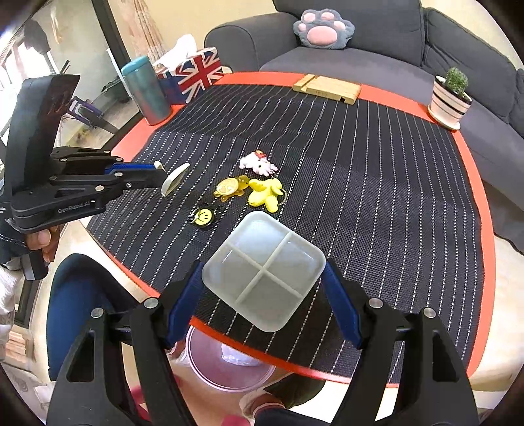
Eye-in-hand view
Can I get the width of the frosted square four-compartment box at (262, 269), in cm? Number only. 6
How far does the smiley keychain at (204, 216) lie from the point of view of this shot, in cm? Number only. 21
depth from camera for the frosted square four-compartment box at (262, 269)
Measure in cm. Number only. 11
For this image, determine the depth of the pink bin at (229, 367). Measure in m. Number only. 0.45
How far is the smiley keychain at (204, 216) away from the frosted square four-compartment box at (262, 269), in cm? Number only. 12
